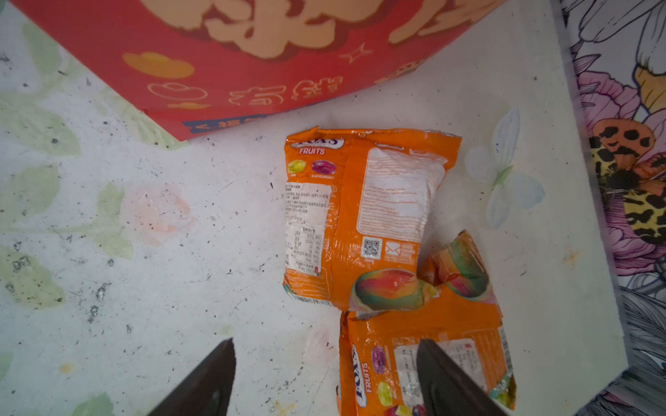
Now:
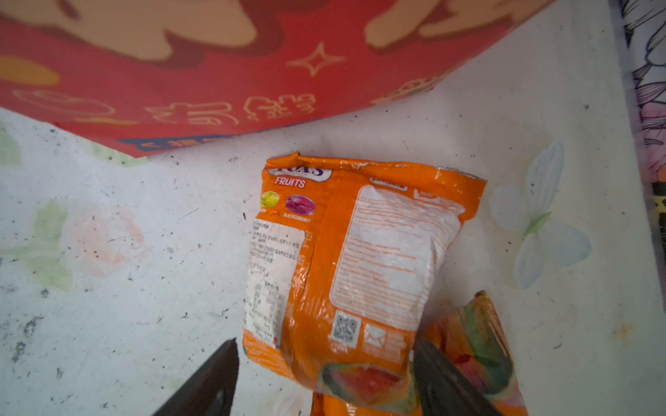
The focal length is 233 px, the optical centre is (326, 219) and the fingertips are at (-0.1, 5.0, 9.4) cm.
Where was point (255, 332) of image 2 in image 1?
[298, 268]
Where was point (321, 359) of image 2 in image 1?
[354, 274]
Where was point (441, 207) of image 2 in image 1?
[430, 159]
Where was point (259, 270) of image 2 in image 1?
[297, 220]
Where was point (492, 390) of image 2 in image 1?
[474, 294]
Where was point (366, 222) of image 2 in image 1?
[377, 174]
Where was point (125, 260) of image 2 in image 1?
[176, 230]
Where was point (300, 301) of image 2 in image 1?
[334, 236]
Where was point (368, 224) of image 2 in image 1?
[379, 175]
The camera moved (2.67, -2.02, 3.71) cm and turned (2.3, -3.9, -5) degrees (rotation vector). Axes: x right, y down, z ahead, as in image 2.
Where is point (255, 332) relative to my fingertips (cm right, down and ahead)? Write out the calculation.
Same point in image 1: (298, 268)
Lens distortion: small
Corrected for the turn = (298, 268) rotated by (-2.3, 3.9, 5) degrees = (309, 276)
Disparity in y = 276 − 332 = -56 px
Pixels from centre = 276 − 219 = 57 px
Depth = (focal length × move down − pixels from centre × move ahead) ÷ disparity = (233 × (-2.02) − 57 × 3.71) ÷ (-56) = (-470.66 − 211.47) ÷ (-56) = -682.13 ÷ (-56) = 12.2 cm
Right of the camera ≈ -3.7 cm
Down from the camera ≈ 5.5 cm
Offset = (right, down, depth) − fingertips = (-3.7, 5.5, 12.2) − (-0.1, 5.0, 9.4) = (-3.6, 0.5, 2.8) cm
Between the fingers? no
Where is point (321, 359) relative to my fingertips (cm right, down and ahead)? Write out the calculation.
Same point in image 1: (354, 274)
Lens distortion: small
Corrected for the turn = (354, 274) rotated by (-2.3, 3.9, 5) degrees = (365, 288)
Disparity in y = 288 − 359 = -71 px
Pixels from centre = 288 − 219 = 69 px
Depth = (focal length × move down − pixels from centre × move ahead) ÷ disparity = (233 × (-2.02) − 69 × 3.71) ÷ (-71) = (-470.66 − 255.99) ÷ (-71) = -726.65 ÷ (-71) = 10.2 cm
Right of the camera ≈ -0.2 cm
Down from the camera ≈ 5.7 cm
Offset = (right, down, depth) − fingertips = (-0.2, 5.7, 10.2) − (-0.1, 5.0, 9.4) = (-0.1, 0.7, 0.8) cm
Between the fingers? yes
